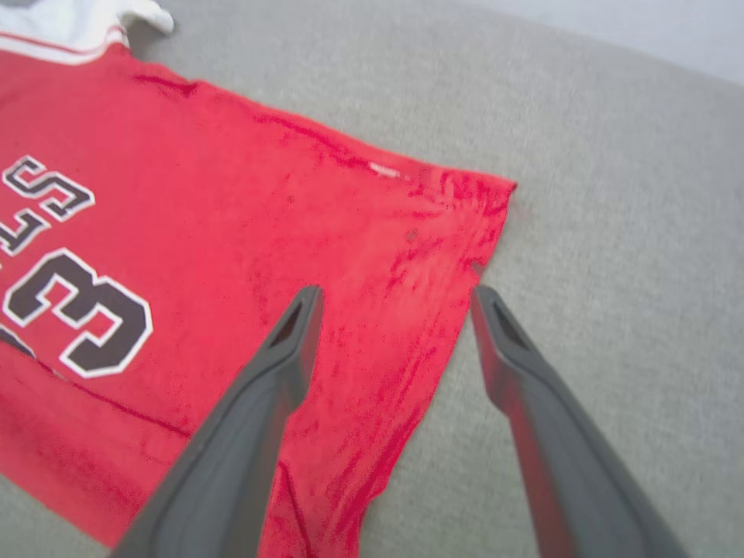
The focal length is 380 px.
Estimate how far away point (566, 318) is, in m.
0.195
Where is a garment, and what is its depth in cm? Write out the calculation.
Position in the image: (154, 200)
Opposite edges: (38, 497), (239, 96)
Apparent size = √((239 − 38)² + (497 − 96)²) = 449 px
Physical size ≈ 24.4 cm
Distance = focal length × physical size / apparent size = 380 × 24.4 / 449 = 20.7 cm
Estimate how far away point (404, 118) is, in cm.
25.0
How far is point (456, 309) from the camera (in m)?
0.193
